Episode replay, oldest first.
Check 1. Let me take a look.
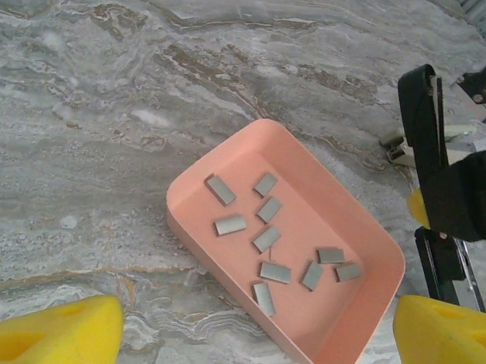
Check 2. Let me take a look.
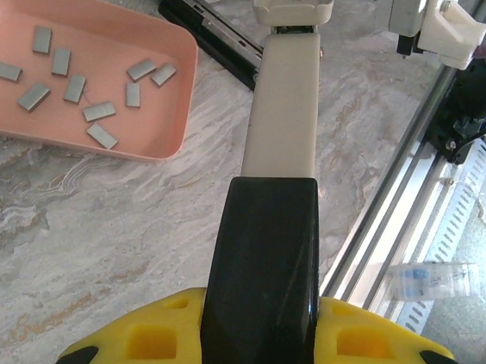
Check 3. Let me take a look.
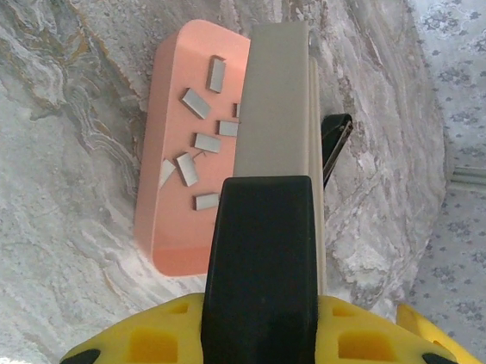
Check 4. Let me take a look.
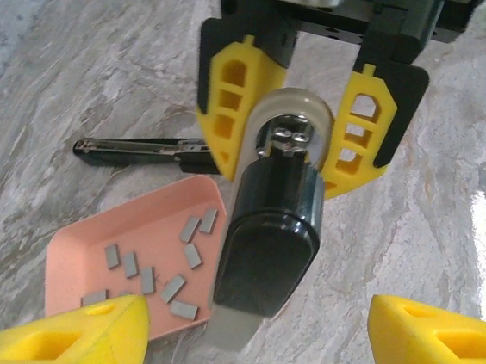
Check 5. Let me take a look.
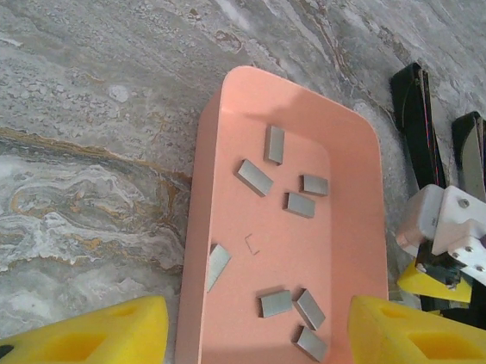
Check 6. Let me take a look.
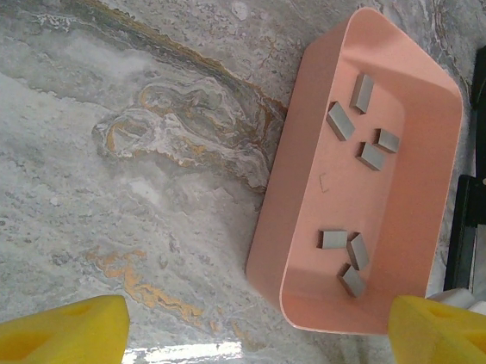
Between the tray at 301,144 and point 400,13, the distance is 17 centimetres.
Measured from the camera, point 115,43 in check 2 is 34 centimetres away.
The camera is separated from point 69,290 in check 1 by 23 centimetres.
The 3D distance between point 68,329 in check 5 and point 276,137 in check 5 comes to 19 centimetres.
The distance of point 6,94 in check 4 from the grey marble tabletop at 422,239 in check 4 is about 62 centimetres.
